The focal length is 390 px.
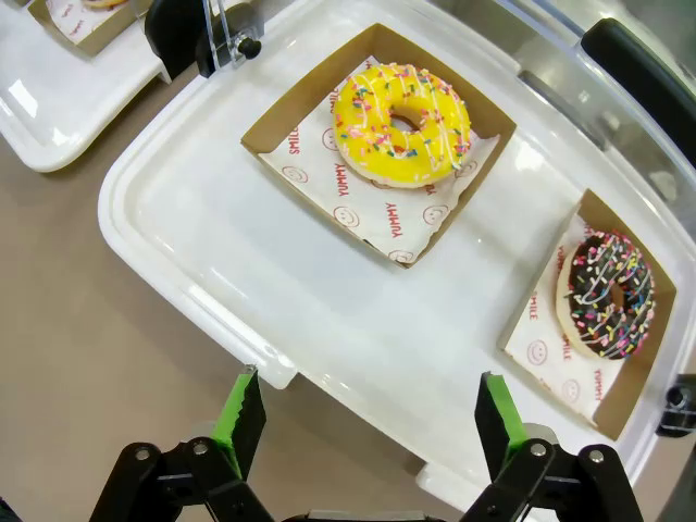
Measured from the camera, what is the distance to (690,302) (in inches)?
10.63

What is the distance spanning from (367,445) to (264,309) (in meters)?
0.109

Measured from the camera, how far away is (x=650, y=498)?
0.252 m

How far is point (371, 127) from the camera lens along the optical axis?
0.765ft

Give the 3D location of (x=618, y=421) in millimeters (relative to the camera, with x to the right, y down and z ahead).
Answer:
(203, 114, 234)

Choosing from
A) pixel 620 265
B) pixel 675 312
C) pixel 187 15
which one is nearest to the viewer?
pixel 187 15

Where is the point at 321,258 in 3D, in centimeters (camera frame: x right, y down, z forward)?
(-1.8, -0.8, 25.0)

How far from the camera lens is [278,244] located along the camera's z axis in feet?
0.813

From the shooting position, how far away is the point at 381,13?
0.282 metres

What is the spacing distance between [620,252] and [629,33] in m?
0.213

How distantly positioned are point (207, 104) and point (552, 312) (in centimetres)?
28.5

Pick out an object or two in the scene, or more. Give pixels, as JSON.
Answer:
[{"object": "yellow sprinkled donut", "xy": [402, 124]}]

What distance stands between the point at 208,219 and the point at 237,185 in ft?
0.097

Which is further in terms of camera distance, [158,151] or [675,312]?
[675,312]

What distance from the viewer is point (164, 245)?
0.236 meters

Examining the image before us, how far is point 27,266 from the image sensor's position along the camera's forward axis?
0.752ft

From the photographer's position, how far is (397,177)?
0.239 meters

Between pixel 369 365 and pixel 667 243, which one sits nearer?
pixel 369 365
